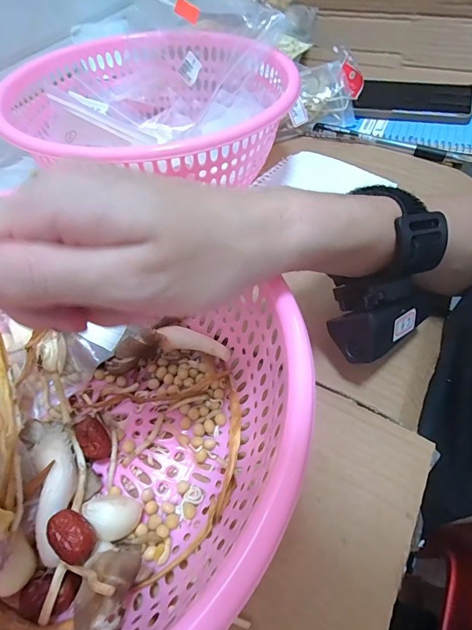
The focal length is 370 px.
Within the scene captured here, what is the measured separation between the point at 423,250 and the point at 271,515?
153 mm

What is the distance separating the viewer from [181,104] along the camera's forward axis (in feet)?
1.420

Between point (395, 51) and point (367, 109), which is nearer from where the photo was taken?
point (367, 109)

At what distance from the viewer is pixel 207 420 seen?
0.761 ft

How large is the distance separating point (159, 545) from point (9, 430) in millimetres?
100

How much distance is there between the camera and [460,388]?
0.920ft

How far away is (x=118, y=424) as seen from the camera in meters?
0.234

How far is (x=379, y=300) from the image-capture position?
22.1cm

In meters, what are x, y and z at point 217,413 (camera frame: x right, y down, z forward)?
(-0.012, 0.062, 0.233)

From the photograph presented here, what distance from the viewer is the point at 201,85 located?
1.381 ft

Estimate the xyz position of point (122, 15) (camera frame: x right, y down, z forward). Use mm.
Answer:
(-154, -405, 507)

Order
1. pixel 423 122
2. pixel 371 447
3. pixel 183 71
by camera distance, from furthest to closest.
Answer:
pixel 423 122 > pixel 183 71 > pixel 371 447

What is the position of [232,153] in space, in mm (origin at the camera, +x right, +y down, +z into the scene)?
(-3, -122, 282)

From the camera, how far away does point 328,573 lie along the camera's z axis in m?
0.189

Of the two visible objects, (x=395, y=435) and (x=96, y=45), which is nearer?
(x=395, y=435)

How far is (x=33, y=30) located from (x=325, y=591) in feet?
2.429

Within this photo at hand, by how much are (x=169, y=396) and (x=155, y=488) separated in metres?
0.054

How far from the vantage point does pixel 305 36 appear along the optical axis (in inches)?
19.16

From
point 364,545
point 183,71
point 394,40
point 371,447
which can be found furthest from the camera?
point 394,40

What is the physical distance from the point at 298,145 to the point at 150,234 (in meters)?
0.346

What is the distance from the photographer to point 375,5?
496 mm

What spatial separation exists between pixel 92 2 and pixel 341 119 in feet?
1.345
